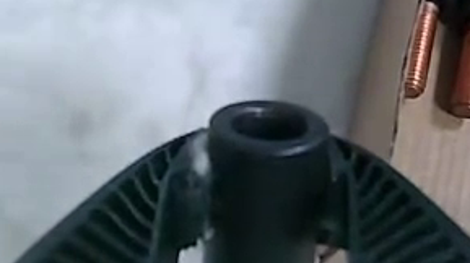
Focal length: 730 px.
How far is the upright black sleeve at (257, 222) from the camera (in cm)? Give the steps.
Real span: about 1.9 cm
Edges: (207, 221), (321, 225)
Span in the image = sqrt((321 - 207)^2 + (225 - 221)^2) = 114 px
Distance = focal length * real span / span in the image = 730 * 1.9 / 114 = 12.2 cm
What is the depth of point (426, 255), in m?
0.098
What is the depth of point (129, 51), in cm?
21.0
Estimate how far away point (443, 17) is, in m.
0.244
